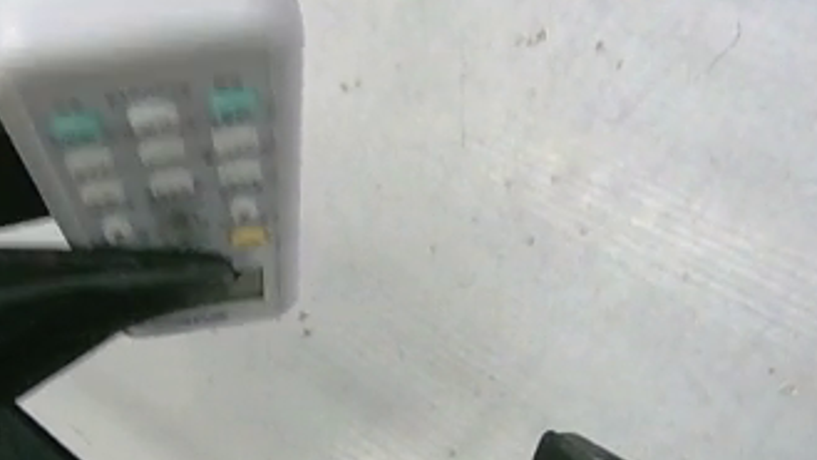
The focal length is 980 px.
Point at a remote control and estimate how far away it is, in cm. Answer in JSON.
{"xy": [142, 88], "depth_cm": 14.9}
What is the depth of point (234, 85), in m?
0.151
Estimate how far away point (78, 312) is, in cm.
20.4
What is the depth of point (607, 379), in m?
0.364
